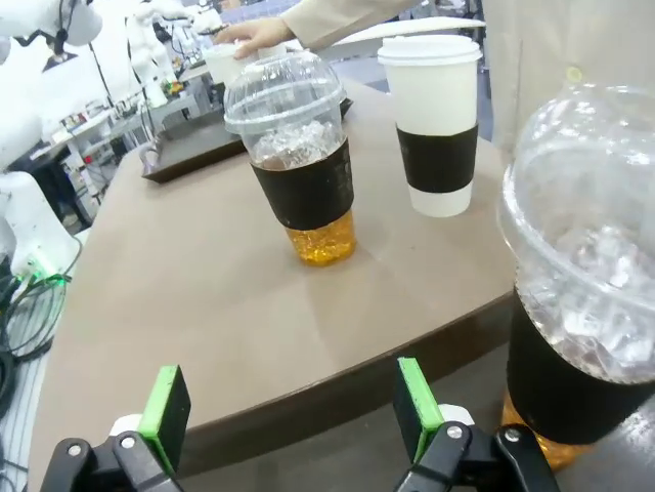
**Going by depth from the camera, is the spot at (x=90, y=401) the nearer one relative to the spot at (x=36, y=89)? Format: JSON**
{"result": true}

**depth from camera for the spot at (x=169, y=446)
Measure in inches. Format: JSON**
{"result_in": 3.6}

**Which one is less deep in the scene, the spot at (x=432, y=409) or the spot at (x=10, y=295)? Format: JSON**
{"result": "spot at (x=432, y=409)"}

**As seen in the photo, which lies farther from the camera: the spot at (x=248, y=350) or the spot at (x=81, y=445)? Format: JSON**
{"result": "spot at (x=248, y=350)"}

